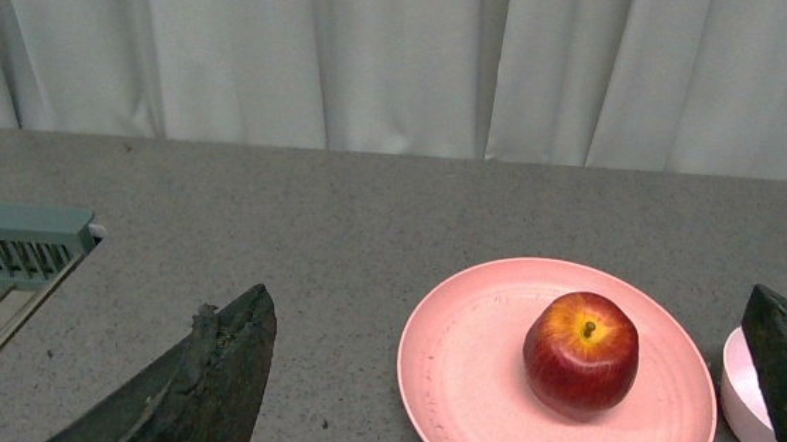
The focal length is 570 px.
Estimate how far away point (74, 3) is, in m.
0.619
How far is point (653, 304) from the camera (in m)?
0.465
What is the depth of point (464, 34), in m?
0.621
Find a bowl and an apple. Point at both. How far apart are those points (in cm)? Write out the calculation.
Bowl: at (745, 411), depth ≈ 37.2 cm
Apple: at (582, 346), depth ≈ 36.7 cm
Offset in the image plane ≈ 11.9 cm
Depth offset = 37.2 - 36.7 = 0.5 cm
Total distance = √(offset in the image plane² + depth offset²) = √(11.9² + 0.5²) = 11.9 cm
